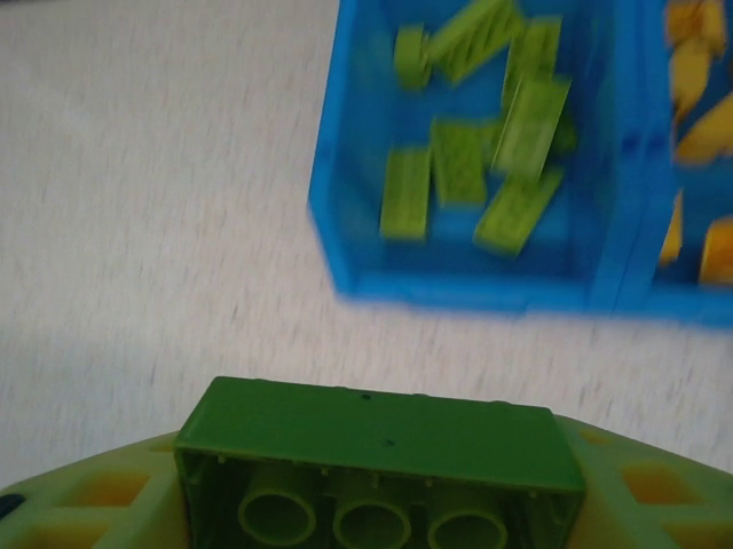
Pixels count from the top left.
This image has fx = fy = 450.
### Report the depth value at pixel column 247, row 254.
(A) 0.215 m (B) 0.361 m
B

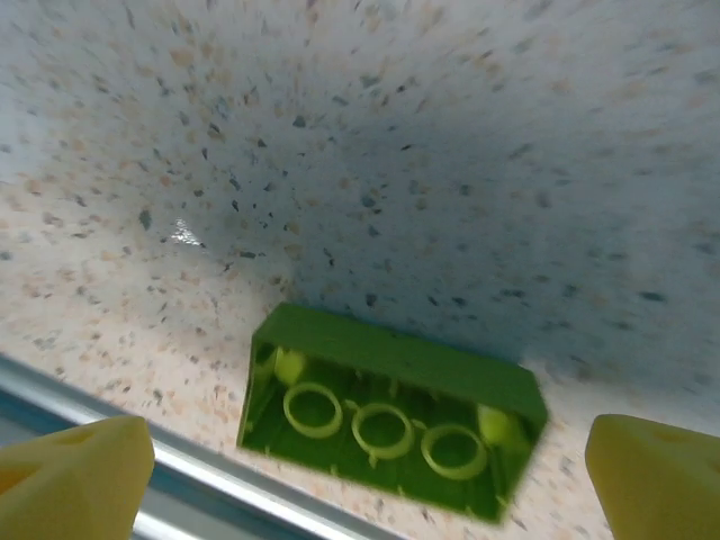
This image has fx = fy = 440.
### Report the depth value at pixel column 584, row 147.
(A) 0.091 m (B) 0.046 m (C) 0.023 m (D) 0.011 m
A

